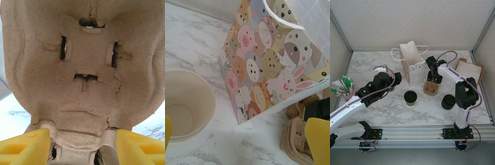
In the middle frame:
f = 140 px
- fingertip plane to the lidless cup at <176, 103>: 0.124 meters
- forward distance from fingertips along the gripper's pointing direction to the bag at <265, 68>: 0.154 meters
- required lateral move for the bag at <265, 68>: right
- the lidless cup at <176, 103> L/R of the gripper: left
